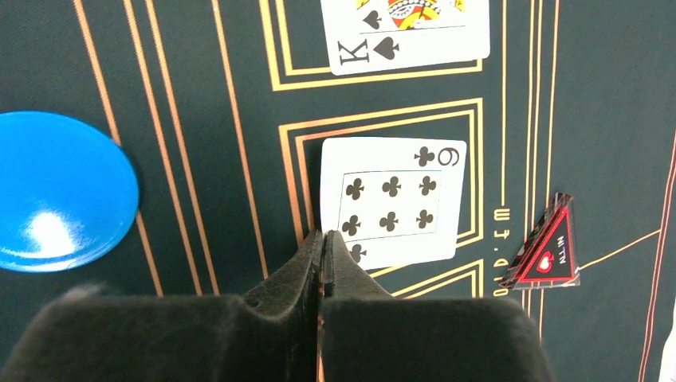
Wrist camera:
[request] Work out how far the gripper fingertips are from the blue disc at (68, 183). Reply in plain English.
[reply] 9.3 cm in a straight line.
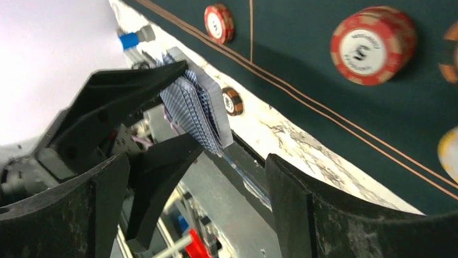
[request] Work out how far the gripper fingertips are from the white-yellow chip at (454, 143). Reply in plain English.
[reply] 12.5 cm in a straight line.
